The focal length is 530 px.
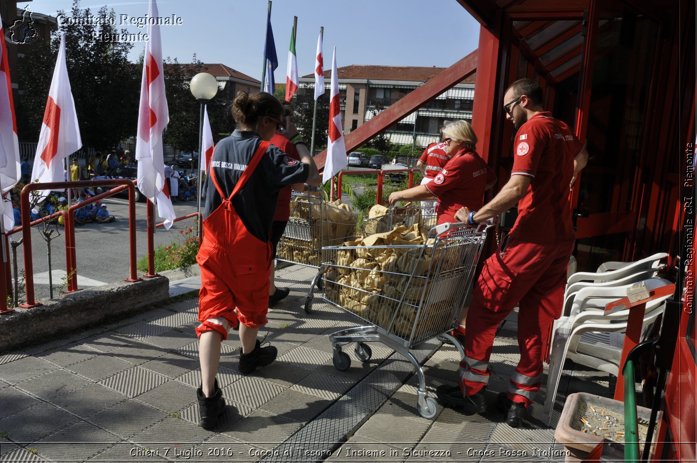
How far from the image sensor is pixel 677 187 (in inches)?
216

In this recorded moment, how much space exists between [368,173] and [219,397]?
21.4ft

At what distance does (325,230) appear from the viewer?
541cm

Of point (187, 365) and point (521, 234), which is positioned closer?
point (521, 234)

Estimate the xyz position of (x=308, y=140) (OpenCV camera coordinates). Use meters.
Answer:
(-3.49, -7.97, 46.03)

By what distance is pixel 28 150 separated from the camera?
1276 inches

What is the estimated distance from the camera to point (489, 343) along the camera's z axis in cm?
343

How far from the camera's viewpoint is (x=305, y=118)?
1789 inches

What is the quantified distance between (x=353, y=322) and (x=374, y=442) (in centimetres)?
212

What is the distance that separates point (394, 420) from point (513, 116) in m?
2.16

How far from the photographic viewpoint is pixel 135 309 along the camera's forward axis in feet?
16.5

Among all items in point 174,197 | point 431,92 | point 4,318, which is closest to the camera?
point 4,318

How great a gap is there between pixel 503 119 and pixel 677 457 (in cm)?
504

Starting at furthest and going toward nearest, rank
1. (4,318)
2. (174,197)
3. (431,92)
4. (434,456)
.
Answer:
(174,197), (431,92), (4,318), (434,456)

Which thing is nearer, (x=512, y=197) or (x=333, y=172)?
(x=512, y=197)

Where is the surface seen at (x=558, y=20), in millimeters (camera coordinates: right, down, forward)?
(2243, -2259, 5621)

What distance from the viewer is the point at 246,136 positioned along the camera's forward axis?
3.28 metres

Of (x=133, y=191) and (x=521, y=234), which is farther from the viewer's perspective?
(x=133, y=191)

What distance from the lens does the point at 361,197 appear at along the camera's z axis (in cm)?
1611

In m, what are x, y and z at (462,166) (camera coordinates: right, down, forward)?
(0.92, -0.52, 4.21)

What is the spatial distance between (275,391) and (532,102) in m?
2.63

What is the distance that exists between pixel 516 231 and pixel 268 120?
5.75 feet

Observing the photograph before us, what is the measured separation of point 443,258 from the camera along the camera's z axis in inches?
133
